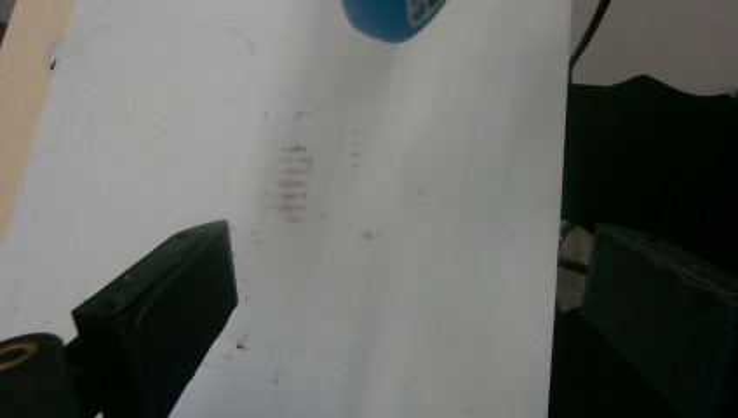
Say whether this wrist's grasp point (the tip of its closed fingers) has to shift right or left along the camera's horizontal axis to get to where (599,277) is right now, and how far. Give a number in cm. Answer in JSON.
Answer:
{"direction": "right", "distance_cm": 4.5}

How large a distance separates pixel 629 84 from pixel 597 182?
132 millimetres

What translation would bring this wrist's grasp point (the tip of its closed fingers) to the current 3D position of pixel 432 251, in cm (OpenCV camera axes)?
(4.5, 2.9, 21.6)

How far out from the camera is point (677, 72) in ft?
3.309

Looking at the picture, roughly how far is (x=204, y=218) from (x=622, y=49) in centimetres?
117.7

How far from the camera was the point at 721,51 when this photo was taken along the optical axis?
101.2 cm

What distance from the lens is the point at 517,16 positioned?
36.6 centimetres

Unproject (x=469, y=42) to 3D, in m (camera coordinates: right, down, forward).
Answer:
(0.096, -0.161, 0.363)

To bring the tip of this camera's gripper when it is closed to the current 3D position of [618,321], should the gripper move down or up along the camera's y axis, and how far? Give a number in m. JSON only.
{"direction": "down", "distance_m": 0.017}

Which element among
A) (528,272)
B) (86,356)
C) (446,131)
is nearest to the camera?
(86,356)

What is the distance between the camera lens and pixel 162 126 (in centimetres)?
36.4

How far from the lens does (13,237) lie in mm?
352

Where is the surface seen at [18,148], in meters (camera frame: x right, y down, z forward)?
(-0.355, -0.061, 0.380)

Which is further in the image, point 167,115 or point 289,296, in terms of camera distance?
point 167,115

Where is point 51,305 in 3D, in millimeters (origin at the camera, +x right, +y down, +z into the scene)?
(-287, 87, 338)

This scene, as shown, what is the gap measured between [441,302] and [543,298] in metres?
0.086

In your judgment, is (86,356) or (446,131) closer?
(86,356)

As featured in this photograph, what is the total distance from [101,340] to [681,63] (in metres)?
1.365

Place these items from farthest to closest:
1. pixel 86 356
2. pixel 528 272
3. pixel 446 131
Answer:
pixel 446 131, pixel 528 272, pixel 86 356

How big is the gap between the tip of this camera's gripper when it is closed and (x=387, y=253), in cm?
22.0

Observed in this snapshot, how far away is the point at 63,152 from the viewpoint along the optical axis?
1.197ft

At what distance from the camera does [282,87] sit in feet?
1.196

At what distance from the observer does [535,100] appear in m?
0.349

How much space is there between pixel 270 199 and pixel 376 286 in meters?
0.124

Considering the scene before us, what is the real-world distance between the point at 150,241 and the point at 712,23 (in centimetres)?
142.9

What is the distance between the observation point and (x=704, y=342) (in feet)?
0.208

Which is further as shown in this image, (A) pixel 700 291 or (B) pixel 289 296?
(B) pixel 289 296
